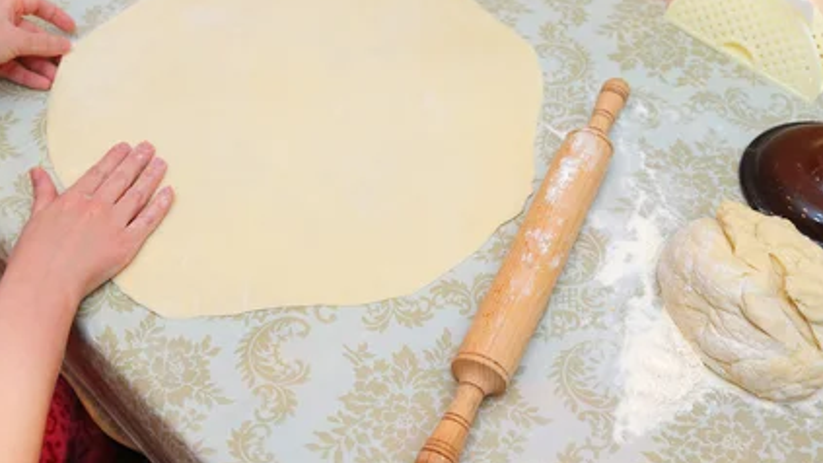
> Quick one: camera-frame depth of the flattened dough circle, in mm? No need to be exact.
Approx. 1296 millimeters
